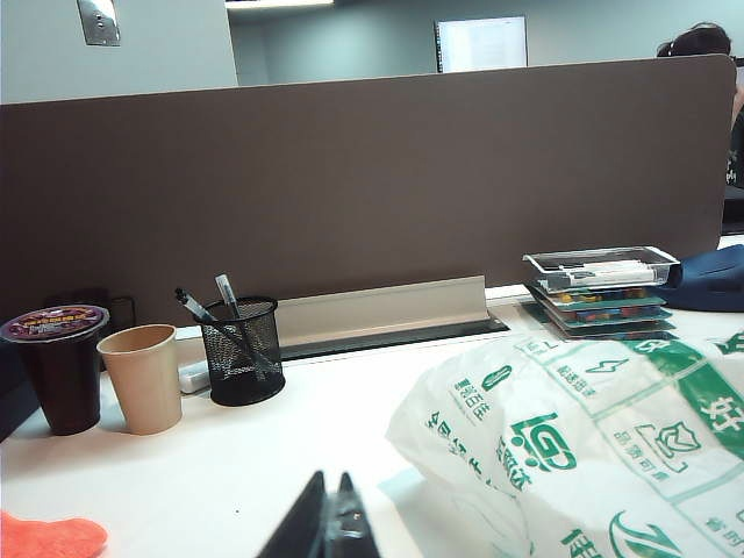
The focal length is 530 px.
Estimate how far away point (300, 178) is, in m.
0.732
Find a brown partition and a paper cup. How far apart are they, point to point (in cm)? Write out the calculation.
Brown partition: at (372, 198), depth ≈ 75.6 cm
Paper cup: at (142, 378), depth ≈ 50.4 cm
Difference in the image plane ≈ 30.1 cm
Depth difference = 75.6 − 50.4 = 25.2 cm
Distance = √(difference in the image plane² + depth difference²) = √(30.1² + 25.2²) = 39.3 cm
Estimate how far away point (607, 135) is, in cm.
78.7
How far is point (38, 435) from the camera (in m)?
0.543
